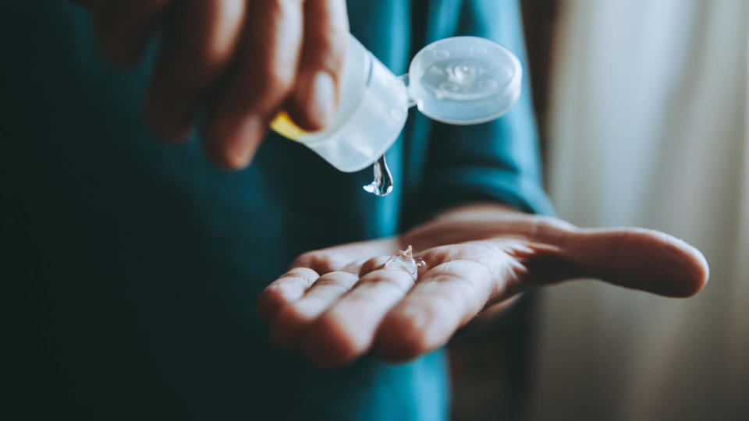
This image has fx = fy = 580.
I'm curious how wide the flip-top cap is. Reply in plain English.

Around 0.030 m, I'd say.

